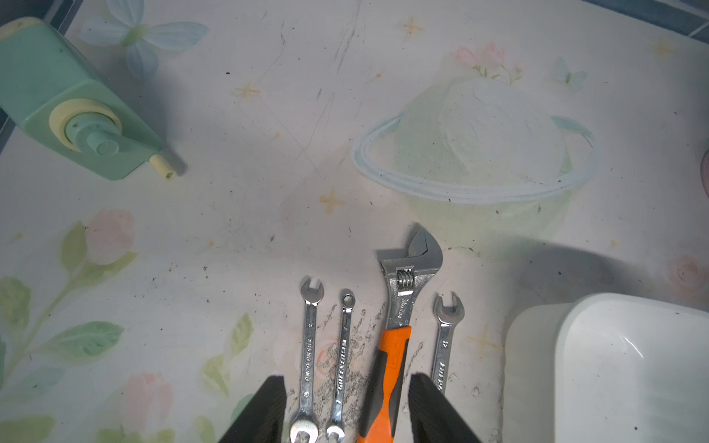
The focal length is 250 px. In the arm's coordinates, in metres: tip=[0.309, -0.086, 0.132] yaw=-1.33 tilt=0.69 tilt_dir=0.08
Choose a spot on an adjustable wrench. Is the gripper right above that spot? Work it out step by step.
Adjustable wrench: at (410, 272)
Going straight down, the gripper lands at: (328, 330)
Offset right in the image: about 0.071 m
Offset up in the image: about 0.045 m
Image right, in the arm's axes = (cos(yaw), sin(yaw)) = (cos(-1.33), sin(-1.33)) = (0.238, -0.971)
Image up, in the arm's axes = (-sin(yaw), cos(yaw)) = (0.971, 0.238)
Move = offset right * image right + offset up * image up = 0.071 * (0.238, -0.971) + 0.045 * (0.971, 0.238) = (0.061, -0.058) m
Goal = tip + move = (0.309, -0.086) + (0.061, -0.058) = (0.370, -0.144) m
Distance to move = sqrt(0.061^2 + (-0.058)^2) = 0.084 m
Lined up (within 0.02 m)? 0.084 >= 0.02, so no
